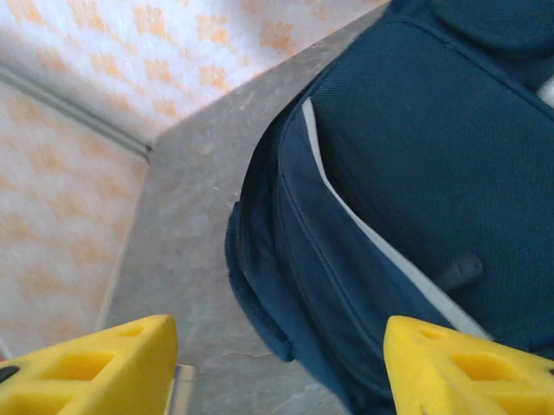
The along-axis distance from the fingertips to the bag at (389,173) works out to 14.5 cm.
Laterally, the bag at (389,173) lies away from the gripper tips by 7.2 cm right.
